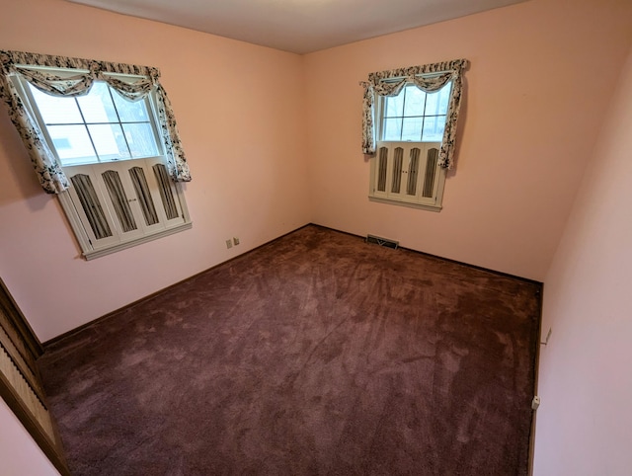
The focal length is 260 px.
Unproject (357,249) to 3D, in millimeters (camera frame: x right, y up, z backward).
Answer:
(599, -162, -3680)

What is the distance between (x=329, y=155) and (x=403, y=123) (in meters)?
1.17

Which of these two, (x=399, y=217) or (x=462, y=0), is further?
(x=399, y=217)

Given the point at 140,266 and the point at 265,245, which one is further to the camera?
the point at 265,245

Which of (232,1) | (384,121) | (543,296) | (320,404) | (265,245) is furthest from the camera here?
(265,245)

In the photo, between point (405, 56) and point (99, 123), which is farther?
point (405, 56)

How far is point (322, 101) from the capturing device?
12.1 ft

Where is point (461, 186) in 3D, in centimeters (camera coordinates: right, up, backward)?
(163, 58, -289)

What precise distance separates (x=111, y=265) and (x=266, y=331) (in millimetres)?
1615

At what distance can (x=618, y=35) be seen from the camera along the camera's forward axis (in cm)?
188

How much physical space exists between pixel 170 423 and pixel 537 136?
3.65m

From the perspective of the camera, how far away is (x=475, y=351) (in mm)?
1973

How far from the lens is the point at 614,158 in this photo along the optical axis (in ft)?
4.89

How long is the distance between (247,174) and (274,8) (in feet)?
5.76

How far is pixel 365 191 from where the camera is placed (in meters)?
3.69

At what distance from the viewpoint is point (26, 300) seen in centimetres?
205

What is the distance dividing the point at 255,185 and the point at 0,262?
7.86 feet

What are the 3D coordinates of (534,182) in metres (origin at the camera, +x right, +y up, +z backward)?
(2.10, 0.54, -2.47)

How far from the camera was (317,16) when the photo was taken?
231cm

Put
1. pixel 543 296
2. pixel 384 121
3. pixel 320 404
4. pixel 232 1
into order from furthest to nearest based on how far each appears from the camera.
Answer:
pixel 384 121
pixel 543 296
pixel 232 1
pixel 320 404

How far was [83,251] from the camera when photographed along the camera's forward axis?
2.25m

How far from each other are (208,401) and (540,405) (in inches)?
79.0

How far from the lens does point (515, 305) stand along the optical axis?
2.42 m
